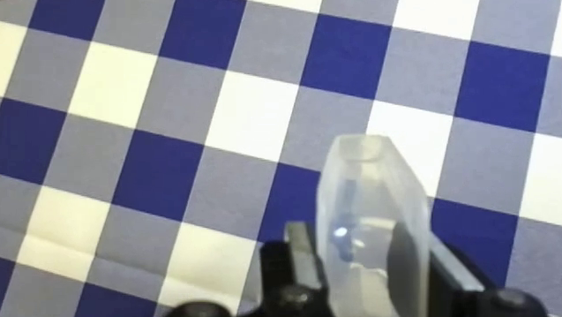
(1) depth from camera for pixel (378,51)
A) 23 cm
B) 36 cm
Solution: B
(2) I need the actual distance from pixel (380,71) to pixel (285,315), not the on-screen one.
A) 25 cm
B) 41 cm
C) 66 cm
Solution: A
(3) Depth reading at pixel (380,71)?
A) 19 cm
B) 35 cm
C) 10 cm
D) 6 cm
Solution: B
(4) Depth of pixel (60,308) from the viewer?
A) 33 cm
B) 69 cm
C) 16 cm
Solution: A
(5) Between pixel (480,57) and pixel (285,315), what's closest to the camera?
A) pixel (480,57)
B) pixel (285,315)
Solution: B
